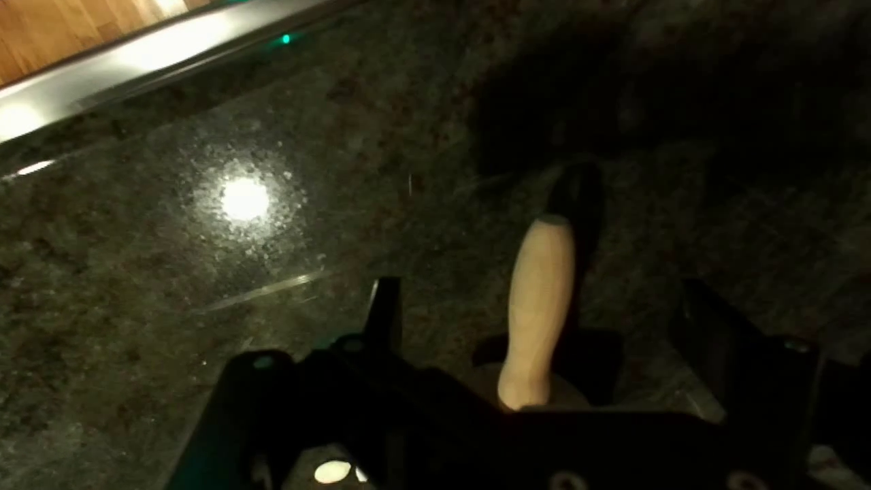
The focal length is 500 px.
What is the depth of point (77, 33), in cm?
104.7
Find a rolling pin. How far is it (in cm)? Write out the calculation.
Pixel: (542, 280)
Edges: (508, 308), (565, 316)
Size in the image = √((565 − 508)² + (316 − 308)²) = 58 px
True size ≈ 2.1 cm
Distance from the camera = focal length × true size / size in the image = 500 × 2.1 / 58 = 18.1 cm
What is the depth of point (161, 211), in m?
0.215
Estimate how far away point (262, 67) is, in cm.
19.3
